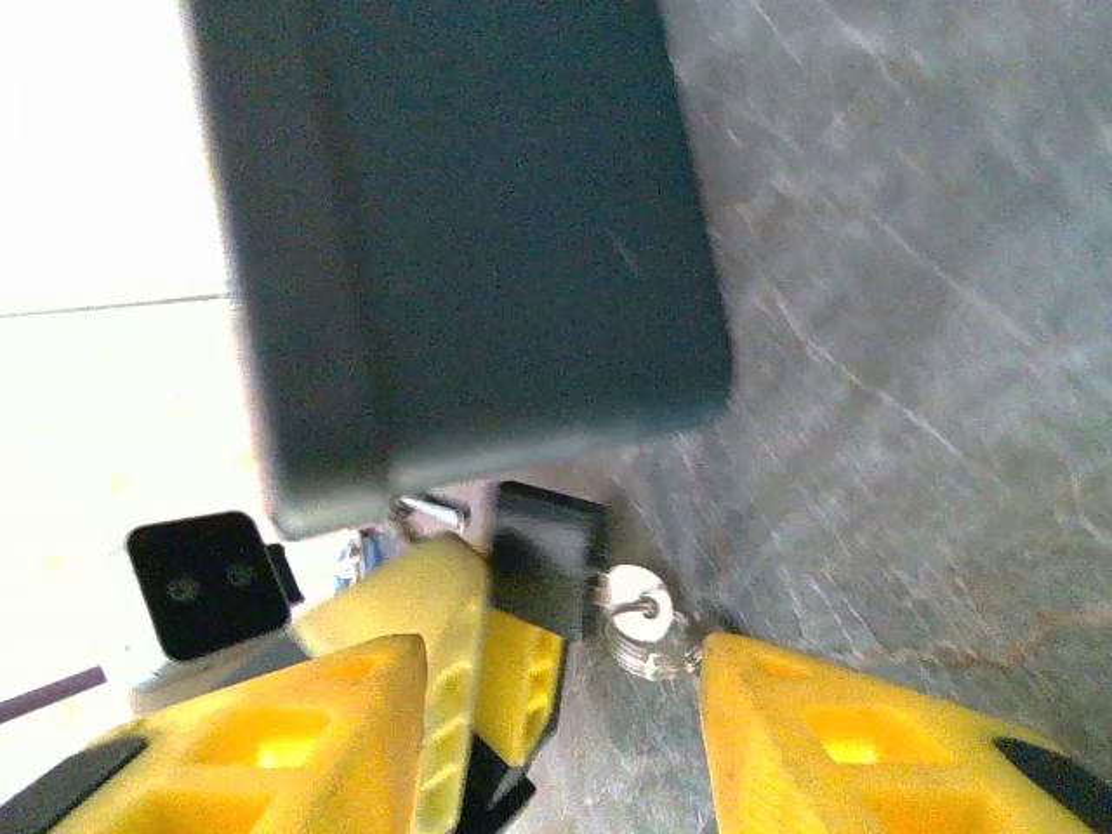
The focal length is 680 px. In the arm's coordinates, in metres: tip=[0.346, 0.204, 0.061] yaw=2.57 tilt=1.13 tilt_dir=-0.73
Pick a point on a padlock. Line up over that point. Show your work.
Padlock: pixel (551, 556)
Spot straight below the gripper: (797, 592)
Offset right in the picture ~ -0.056 m
Offset up in the picture ~ -0.018 m (measured parallel to the ground, though from here the point appears above the landing spot)
Picture right, in the arm's axes = (cos(yaw), sin(yaw)) = (cos(2.57), sin(2.57)) = (-0.841, 0.541)
Picture up, in the arm's axes = (-sin(yaw), cos(yaw)) = (-0.541, -0.841)
Move = offset right * picture right + offset up * picture up = -0.056 * (-0.841, 0.541) + (-0.018) * (-0.541, -0.841) = (0.057, -0.015) m
Goal = tip + move = (0.346, 0.204) + (0.057, -0.015) = (0.403, 0.189) m
Length of the move = sqrt(0.057**2 + (-0.015)**2) = 0.059 m
Lined up before the move (within 0.02 m)? 0.059 >= 0.02, so no
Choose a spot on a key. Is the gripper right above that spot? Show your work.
Key: pixel (635, 612)
Spot straight below the gripper: (797, 592)
Offset right in the picture ~ -0.044 m
Offset up in the picture ~ -0.031 m
Picture right, in the arm's axes = (cos(yaw), sin(yaw)) = (cos(2.57), sin(2.57)) = (-0.841, 0.541)
Picture up, in the arm's axes = (-sin(yaw), cos(yaw)) = (-0.541, -0.841)
Move = offset right * picture right + offset up * picture up = -0.044 * (-0.841, 0.541) + (-0.031) * (-0.541, -0.841) = (0.054, 0.002) m
Goal = tip + move = (0.346, 0.204) + (0.054, 0.002) = (0.400, 0.206) m
Length of the move = sqrt(0.054**2 + 0.002**2) = 0.054 m
Lined up (within 0.02 m)? 0.054 >= 0.02, so no
